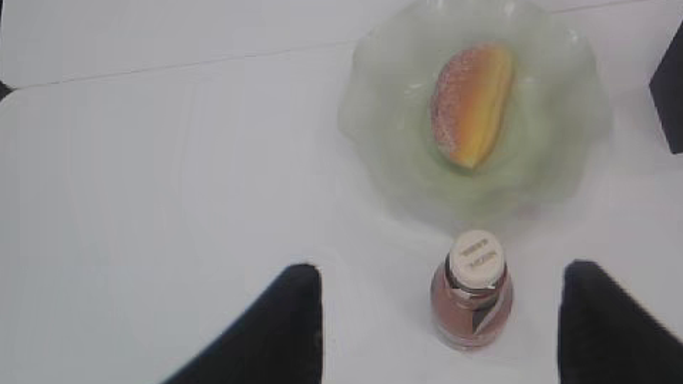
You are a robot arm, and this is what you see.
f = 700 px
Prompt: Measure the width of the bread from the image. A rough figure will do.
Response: Approximately 60 mm.

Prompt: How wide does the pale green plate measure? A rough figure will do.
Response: Approximately 213 mm.

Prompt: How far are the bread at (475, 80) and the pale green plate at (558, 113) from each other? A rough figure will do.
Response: Approximately 85 mm.

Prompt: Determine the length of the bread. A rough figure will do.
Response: Approximately 105 mm.

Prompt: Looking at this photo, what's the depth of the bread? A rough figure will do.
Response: Approximately 566 mm.

